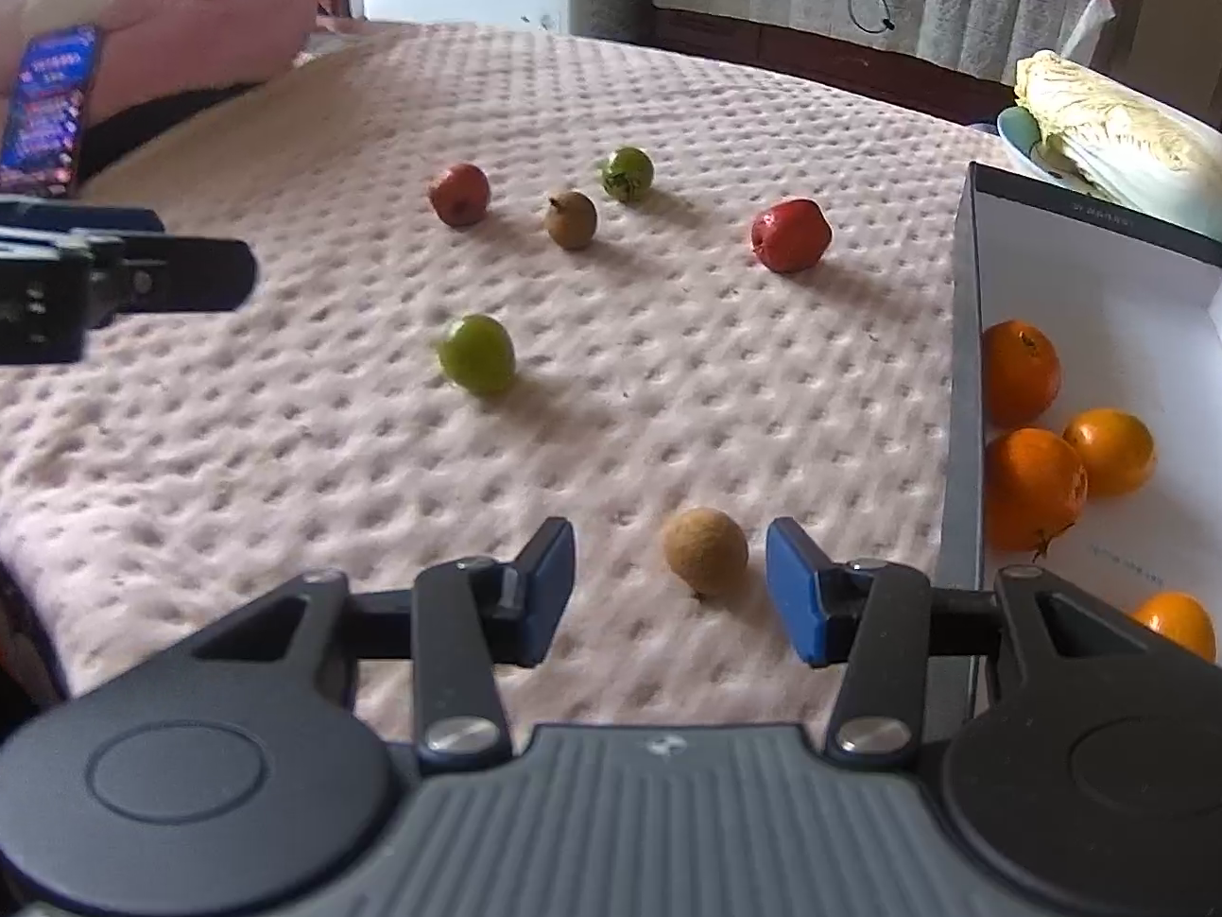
Q: whats closer to the camera the brown fruit or the pink quilted bed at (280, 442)
Answer in a sentence.
A: Depth-wise, of the brown fruit and the pink quilted bed, the nearer is the brown fruit.
Q: How wide is the brown fruit, so I know how far to open the claw? A rough figure will do. Answer in a sentence.
A: A grasp on the brown fruit requires a jaw opening of about 1 inch.
Q: If you stretched a string from the brown fruit at (707, 548) straight to the pink quilted bed, how long would it be? A rough figure will do. Answer in a sentence.
A: The brown fruit and the pink quilted bed are 6 inches apart.
